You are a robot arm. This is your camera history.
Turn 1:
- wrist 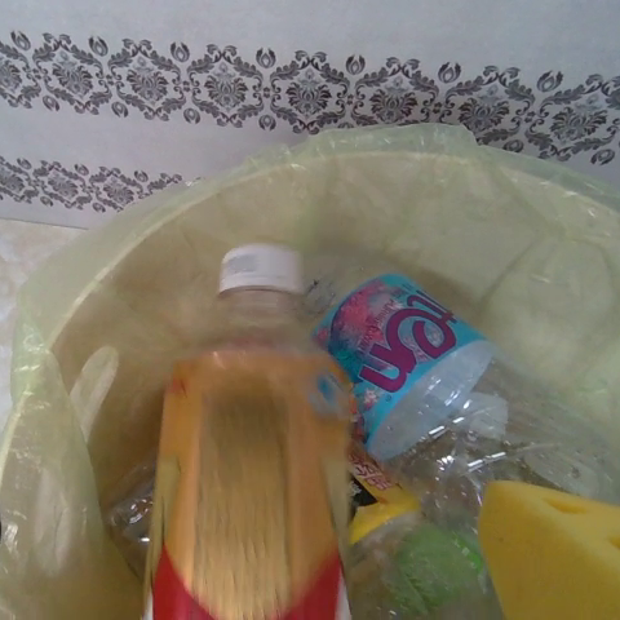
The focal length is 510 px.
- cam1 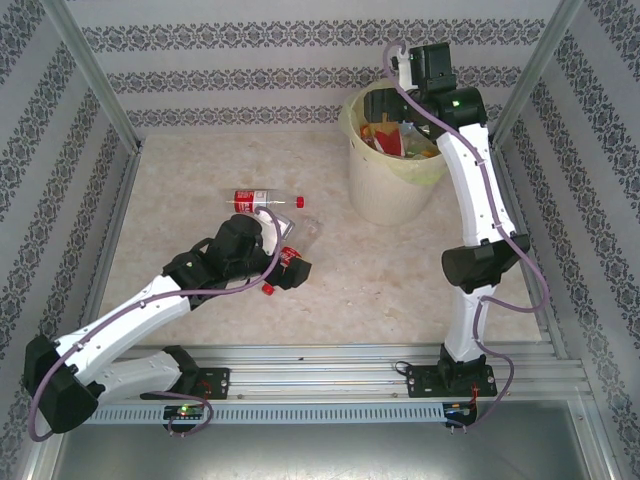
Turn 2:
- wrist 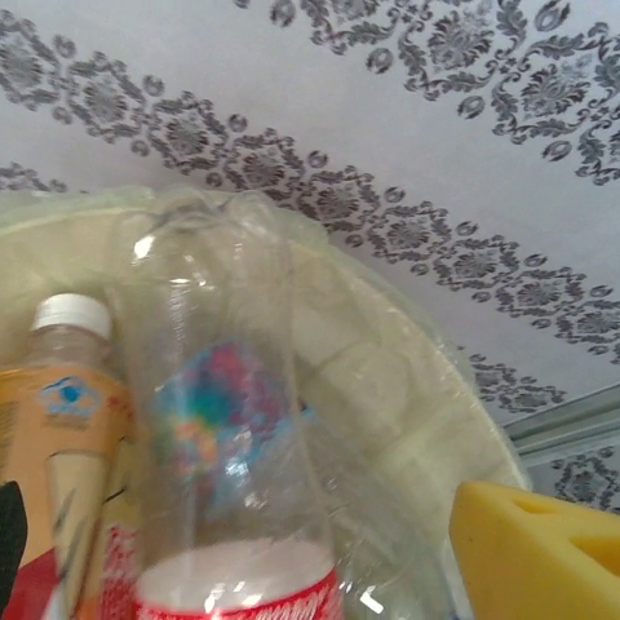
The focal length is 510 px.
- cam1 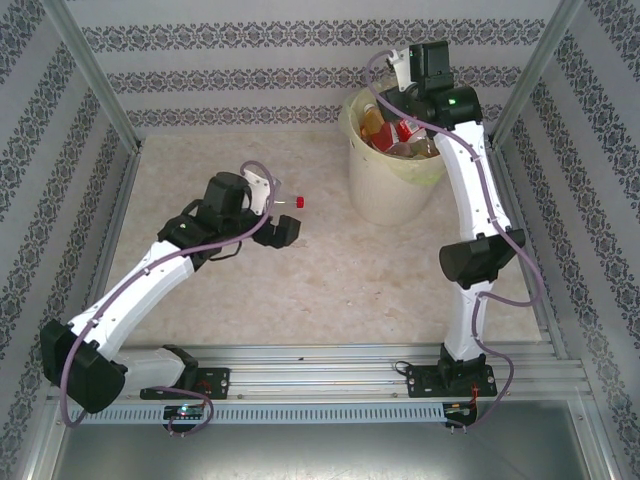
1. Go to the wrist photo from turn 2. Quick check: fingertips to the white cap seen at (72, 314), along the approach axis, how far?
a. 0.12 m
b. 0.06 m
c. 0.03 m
a. 0.12 m
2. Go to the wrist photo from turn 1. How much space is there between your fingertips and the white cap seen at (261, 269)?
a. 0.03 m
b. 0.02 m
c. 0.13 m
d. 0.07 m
c. 0.13 m
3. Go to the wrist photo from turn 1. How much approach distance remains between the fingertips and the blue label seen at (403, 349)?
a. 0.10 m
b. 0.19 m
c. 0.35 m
a. 0.10 m
